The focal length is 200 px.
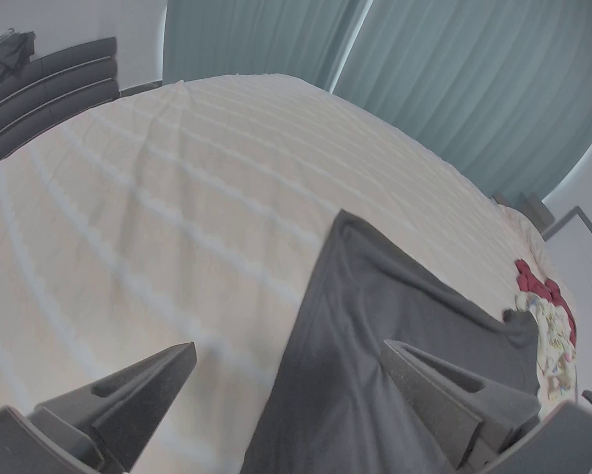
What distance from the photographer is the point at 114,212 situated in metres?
0.169

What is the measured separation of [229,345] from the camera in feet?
0.457

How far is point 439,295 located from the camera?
0.764 ft

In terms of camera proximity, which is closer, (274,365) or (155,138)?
(274,365)

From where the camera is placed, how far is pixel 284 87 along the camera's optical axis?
71.8cm

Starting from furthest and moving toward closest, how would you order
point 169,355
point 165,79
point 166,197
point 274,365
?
point 165,79 > point 166,197 > point 274,365 > point 169,355

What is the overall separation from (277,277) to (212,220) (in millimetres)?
93

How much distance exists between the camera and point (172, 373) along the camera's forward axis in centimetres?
6.7

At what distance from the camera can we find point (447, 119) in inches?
39.55

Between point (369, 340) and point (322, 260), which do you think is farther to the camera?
point (322, 260)

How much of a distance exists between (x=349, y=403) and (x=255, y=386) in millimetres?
80

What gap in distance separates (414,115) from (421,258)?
1268 mm

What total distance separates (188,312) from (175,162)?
21.1 centimetres

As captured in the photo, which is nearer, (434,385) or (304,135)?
(434,385)

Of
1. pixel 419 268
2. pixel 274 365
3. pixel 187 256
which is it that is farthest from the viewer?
pixel 419 268

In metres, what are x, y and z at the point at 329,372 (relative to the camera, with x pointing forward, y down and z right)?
(0.146, 0.112, 0.029)

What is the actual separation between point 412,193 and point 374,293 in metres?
0.333

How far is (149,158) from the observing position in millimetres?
234

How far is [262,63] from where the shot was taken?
1.178m

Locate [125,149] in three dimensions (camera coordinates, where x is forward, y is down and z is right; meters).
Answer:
(0.231, -0.136, -0.254)

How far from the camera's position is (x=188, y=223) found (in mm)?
194

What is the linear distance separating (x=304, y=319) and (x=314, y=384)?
0.057 m

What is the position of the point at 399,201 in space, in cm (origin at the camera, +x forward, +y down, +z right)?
(38.0, -7.3, 20.9)
